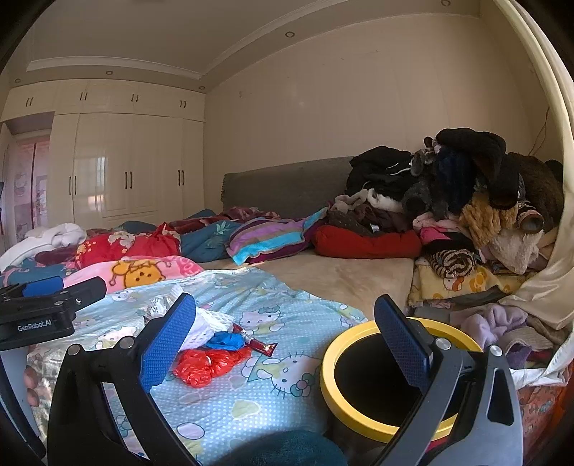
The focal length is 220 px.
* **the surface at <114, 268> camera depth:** 57 cm
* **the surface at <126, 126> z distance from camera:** 206 cm
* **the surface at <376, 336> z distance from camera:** 36 cm
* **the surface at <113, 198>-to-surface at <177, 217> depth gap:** 77 cm
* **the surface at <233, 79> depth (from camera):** 248 cm
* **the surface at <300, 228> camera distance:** 113 cm
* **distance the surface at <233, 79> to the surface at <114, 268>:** 302 cm
